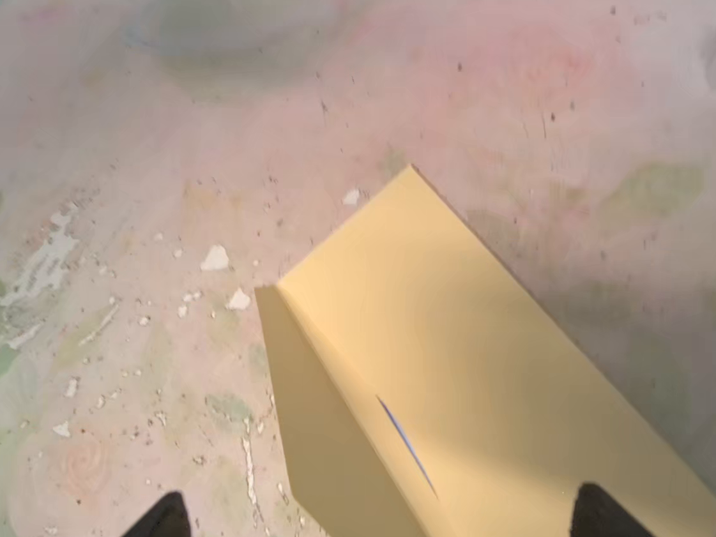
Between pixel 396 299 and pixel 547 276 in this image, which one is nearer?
pixel 547 276

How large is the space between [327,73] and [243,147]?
7.9 centimetres

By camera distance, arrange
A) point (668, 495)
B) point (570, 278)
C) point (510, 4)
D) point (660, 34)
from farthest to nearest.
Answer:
point (510, 4) → point (660, 34) → point (570, 278) → point (668, 495)

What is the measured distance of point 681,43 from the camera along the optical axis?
237 millimetres

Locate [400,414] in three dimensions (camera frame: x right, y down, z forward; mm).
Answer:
(23, 71, 227)

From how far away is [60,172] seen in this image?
0.371 metres

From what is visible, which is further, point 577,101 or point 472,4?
point 472,4

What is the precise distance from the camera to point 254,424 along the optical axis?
0.250 m

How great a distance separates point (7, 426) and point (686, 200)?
0.439m

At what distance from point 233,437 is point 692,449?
22.8 centimetres

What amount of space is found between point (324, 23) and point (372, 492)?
0.301 metres

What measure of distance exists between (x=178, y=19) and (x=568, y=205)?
35.7 cm

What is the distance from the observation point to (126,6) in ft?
1.359

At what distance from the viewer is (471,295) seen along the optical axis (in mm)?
232

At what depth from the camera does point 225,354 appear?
0.270 meters

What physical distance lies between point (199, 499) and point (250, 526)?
3.5 cm

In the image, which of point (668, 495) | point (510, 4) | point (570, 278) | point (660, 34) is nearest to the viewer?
point (668, 495)

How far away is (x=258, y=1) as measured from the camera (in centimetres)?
35.9

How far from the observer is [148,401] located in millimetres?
278

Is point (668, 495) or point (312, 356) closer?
point (668, 495)

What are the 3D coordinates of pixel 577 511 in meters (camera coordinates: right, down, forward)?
(0.047, 0.048, 0.091)

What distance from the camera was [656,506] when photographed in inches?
7.16

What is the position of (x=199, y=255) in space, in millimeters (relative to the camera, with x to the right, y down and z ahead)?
(-107, -8, 299)
